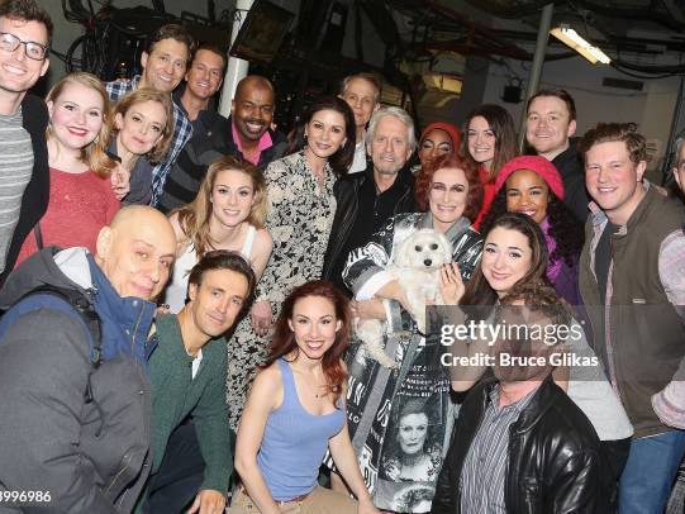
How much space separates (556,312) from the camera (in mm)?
2851

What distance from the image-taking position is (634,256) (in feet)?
10.6

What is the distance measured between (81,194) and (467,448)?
201cm

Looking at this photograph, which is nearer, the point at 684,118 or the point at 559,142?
the point at 559,142

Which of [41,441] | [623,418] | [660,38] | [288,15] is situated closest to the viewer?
[41,441]

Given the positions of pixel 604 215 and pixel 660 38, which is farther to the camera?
pixel 660 38

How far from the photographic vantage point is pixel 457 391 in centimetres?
341

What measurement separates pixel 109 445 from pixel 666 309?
91.3 inches

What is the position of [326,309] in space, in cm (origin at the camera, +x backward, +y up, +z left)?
(-346, -24, 8)

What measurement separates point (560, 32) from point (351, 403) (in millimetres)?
9576

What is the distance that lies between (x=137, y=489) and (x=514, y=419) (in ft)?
4.38

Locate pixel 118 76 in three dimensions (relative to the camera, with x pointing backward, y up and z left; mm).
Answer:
(-8280, 1997, 2480)

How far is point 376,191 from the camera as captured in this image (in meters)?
4.44

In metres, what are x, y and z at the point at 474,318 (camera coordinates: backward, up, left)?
(-3.32, -0.27, -0.59)

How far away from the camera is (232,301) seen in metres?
3.27

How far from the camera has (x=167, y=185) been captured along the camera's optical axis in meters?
4.61

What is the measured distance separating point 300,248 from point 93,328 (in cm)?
222

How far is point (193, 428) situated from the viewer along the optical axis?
344 centimetres

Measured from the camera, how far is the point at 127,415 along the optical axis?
2.25 m

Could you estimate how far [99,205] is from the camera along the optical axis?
11.2ft

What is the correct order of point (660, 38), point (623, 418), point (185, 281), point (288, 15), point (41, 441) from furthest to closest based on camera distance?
1. point (660, 38)
2. point (288, 15)
3. point (185, 281)
4. point (623, 418)
5. point (41, 441)

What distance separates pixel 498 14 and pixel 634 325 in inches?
351

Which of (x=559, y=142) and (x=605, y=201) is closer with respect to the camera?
(x=605, y=201)
